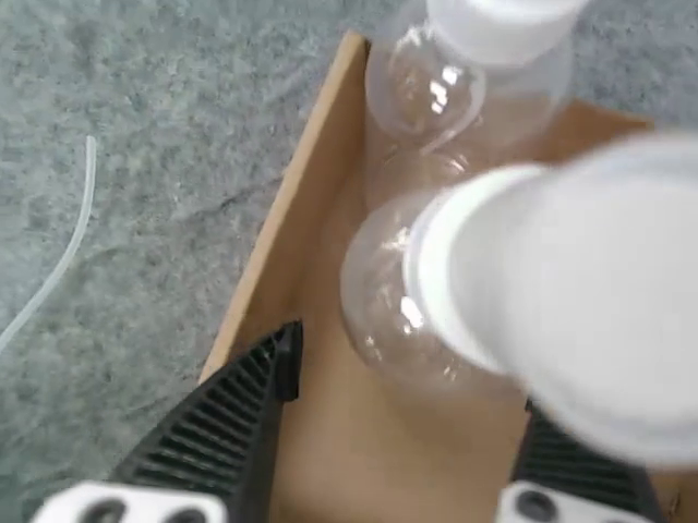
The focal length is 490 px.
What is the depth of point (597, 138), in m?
0.153
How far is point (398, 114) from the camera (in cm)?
10.7
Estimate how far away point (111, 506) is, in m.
0.070
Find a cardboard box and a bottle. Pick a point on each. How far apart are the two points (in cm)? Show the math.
Cardboard box: at (364, 457), depth ≈ 16.3 cm
Bottle: at (469, 76), depth ≈ 9.0 cm
Gap across the image ≈ 10.0 cm
Depth gap = 16.3 - 9.0 = 7.3 cm
Distance = sqrt(gap across the image^2 + depth gap^2) = sqrt(10.0^2 + 7.3^2) = 12.4 cm
